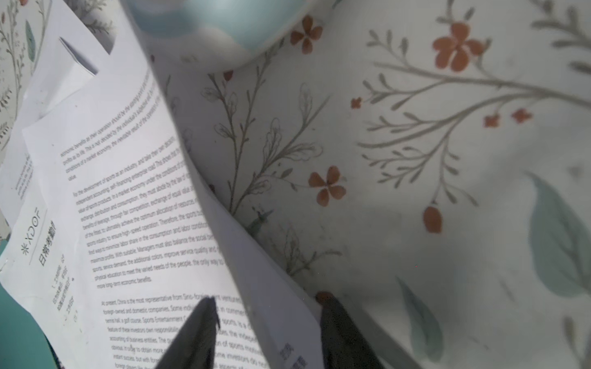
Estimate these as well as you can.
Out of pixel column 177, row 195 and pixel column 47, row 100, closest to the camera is pixel column 177, row 195.
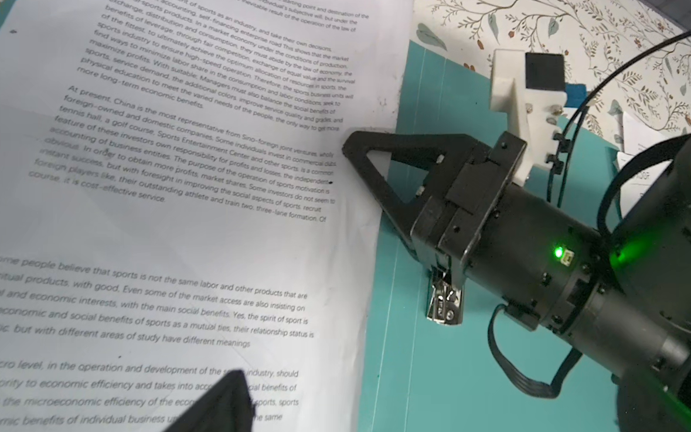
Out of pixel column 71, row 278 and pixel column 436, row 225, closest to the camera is pixel column 436, row 225.
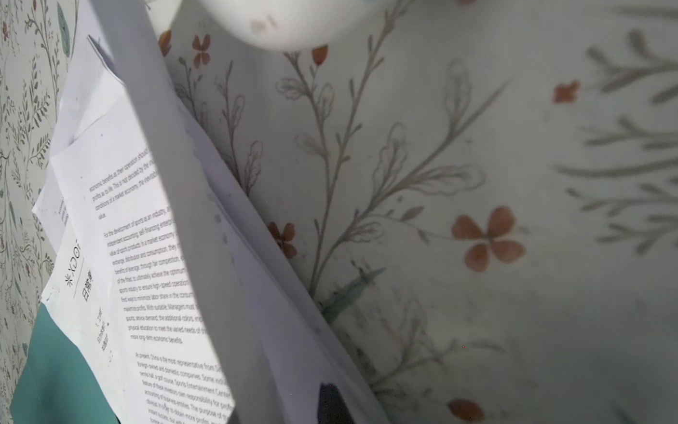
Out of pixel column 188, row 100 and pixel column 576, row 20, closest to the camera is pixel column 576, row 20.
